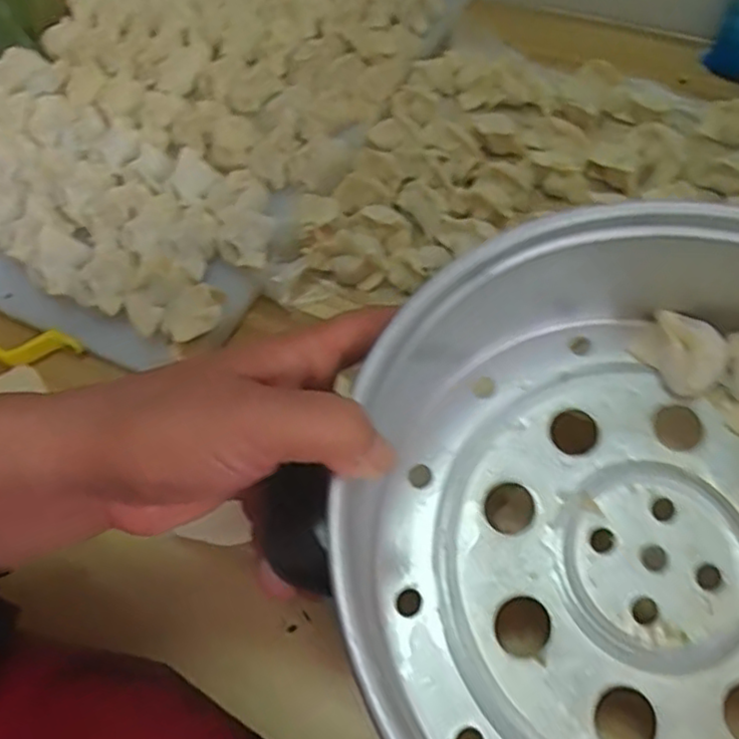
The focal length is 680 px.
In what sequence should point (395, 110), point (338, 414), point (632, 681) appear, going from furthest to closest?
point (395, 110)
point (632, 681)
point (338, 414)

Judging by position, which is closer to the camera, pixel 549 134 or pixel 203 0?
pixel 549 134

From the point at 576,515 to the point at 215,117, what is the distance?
36.4cm

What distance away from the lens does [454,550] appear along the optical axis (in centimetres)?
30.8

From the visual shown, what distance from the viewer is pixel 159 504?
237 mm

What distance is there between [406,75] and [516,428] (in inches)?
12.71

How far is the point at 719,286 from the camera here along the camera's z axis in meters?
0.328

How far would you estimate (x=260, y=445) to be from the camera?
0.719 feet

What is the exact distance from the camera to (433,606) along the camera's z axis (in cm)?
30.0

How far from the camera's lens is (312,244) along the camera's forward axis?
0.439 metres

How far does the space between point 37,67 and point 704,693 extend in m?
0.584

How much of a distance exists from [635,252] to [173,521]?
24.7cm

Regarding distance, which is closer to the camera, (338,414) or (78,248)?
(338,414)

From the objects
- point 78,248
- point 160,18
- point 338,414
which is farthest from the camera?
point 160,18

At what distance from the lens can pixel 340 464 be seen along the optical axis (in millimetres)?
231

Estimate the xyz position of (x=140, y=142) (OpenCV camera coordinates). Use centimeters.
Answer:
(-16.4, -16.3, 48.6)

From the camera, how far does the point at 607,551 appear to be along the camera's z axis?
0.304m

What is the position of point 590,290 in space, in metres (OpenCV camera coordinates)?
(0.117, -0.042, 0.350)

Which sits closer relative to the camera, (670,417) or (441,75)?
(670,417)

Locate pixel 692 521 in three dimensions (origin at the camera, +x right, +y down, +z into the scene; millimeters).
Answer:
(146, 68, 306)

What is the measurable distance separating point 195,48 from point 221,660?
44.4 cm

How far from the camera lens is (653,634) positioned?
0.286 metres

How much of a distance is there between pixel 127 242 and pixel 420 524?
0.262 meters
